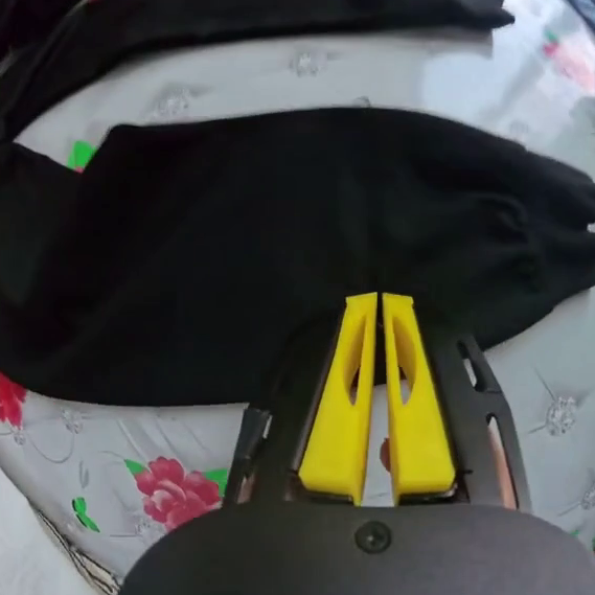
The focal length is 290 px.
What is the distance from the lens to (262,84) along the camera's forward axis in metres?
0.279

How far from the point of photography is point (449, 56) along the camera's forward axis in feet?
0.823

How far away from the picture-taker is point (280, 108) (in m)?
0.271

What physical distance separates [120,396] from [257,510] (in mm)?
267

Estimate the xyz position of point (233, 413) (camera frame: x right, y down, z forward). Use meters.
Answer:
(-0.057, 0.096, 0.238)

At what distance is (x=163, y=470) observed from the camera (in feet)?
0.817

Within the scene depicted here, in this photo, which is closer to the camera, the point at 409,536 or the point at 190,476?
the point at 409,536

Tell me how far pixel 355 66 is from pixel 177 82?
0.212 meters

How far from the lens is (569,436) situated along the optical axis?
193mm

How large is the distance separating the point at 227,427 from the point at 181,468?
7.2cm

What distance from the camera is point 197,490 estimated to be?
0.789ft

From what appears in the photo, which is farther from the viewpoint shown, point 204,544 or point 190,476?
point 190,476

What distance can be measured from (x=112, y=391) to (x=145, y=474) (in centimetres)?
8.9

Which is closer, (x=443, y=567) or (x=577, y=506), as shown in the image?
(x=443, y=567)

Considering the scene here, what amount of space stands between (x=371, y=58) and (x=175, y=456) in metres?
0.457

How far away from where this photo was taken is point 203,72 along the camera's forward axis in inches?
11.56

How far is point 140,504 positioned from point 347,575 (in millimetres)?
332

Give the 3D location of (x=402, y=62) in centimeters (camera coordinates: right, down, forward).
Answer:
(10.1, -27.0, 25.8)

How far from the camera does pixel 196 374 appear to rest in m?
0.238

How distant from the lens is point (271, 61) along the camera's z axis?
11.07 inches

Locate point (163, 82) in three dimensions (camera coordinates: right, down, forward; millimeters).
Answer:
(-182, -265, 302)
